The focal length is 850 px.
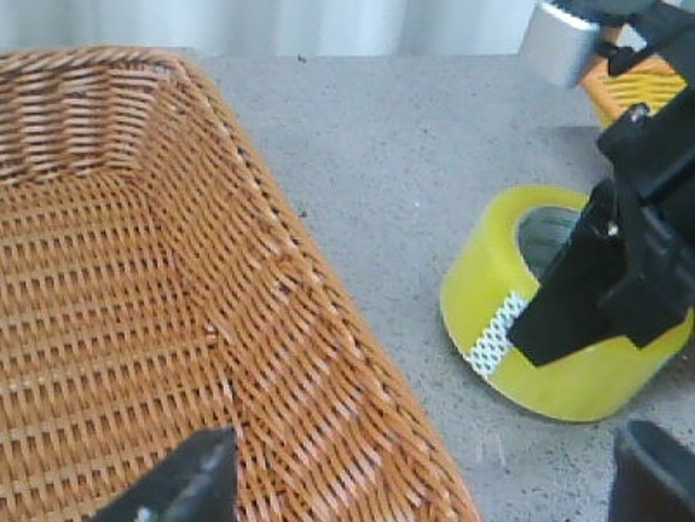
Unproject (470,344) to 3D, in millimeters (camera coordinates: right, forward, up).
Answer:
(56, 383, -38)

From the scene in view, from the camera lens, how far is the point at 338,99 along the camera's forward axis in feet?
1.893

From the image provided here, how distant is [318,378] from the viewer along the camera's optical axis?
0.321 metres

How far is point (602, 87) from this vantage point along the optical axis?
1.690 feet

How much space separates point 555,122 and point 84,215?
1.102ft

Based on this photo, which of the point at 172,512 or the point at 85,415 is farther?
the point at 85,415

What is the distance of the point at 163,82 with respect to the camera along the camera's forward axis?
44.1 cm

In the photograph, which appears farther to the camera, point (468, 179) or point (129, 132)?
point (468, 179)

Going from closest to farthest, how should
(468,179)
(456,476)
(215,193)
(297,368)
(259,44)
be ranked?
(456,476), (297,368), (215,193), (468,179), (259,44)

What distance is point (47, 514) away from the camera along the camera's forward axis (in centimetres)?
30.1

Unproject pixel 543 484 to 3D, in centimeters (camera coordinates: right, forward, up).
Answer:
(8.3, 35.4, -9.5)

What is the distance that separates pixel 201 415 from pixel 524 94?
1.275 ft

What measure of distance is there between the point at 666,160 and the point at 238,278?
0.589ft

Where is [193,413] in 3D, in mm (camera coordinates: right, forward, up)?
(-60, 339, -60)

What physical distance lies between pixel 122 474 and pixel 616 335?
193 millimetres

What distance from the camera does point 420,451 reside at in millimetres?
280

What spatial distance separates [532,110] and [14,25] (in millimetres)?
349

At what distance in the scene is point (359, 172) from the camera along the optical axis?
20.26 inches

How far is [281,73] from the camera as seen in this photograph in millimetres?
591

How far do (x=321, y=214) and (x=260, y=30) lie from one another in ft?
0.757

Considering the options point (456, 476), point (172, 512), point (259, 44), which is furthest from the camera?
point (259, 44)

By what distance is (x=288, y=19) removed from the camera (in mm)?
651
